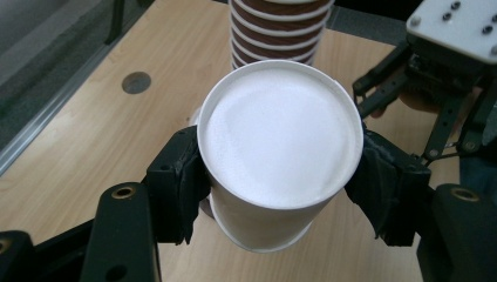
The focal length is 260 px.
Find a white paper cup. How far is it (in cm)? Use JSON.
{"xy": [280, 132], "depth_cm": 8.7}
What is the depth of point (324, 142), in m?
0.085
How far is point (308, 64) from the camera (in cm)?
24.8
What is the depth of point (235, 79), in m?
0.094
